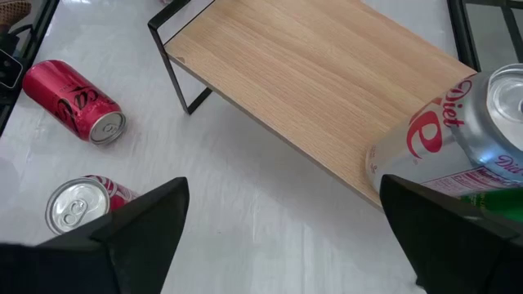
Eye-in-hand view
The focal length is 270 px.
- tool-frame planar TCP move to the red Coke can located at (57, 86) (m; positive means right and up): [-0.267, 0.011]
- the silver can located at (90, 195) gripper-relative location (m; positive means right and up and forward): [-0.167, -0.070, 0.113]
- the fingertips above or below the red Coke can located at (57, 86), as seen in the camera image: below
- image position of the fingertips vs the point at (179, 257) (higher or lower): higher
